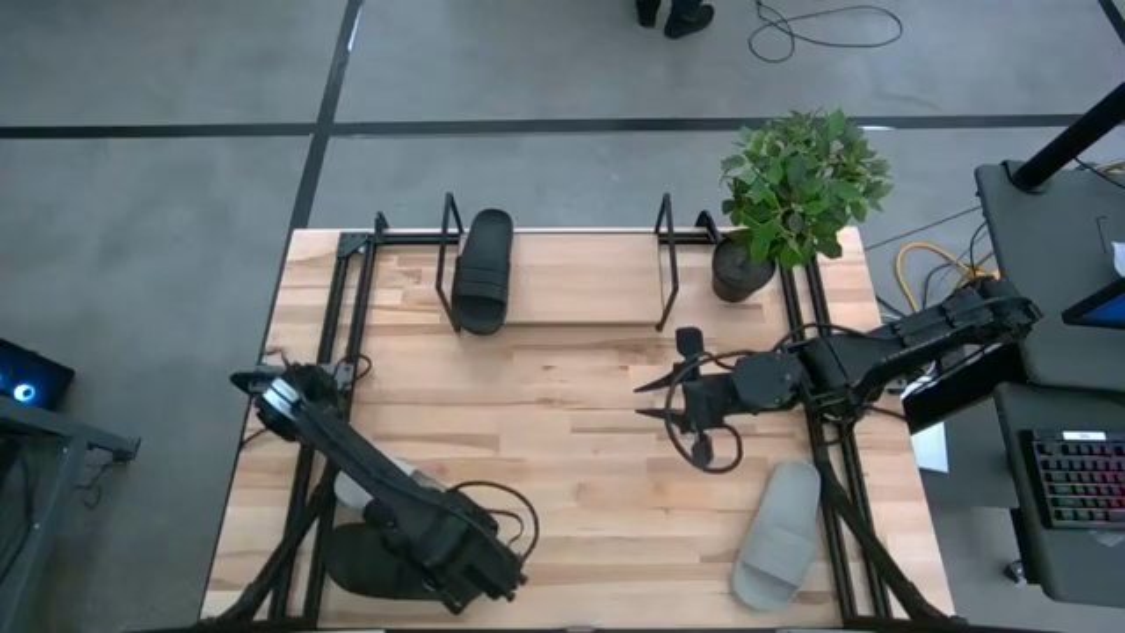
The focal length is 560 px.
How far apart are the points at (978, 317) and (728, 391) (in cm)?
30.0
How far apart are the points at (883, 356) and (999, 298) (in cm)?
18.2
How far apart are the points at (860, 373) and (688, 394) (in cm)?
20.6
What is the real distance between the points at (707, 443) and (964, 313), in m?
0.342
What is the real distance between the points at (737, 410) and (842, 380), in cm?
12.8
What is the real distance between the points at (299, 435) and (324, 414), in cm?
3.3
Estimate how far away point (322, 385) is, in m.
0.656
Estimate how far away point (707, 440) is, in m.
0.731
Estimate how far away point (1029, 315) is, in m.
0.691
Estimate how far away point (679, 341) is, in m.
0.742
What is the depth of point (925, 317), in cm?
67.6
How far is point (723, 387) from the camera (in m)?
0.714
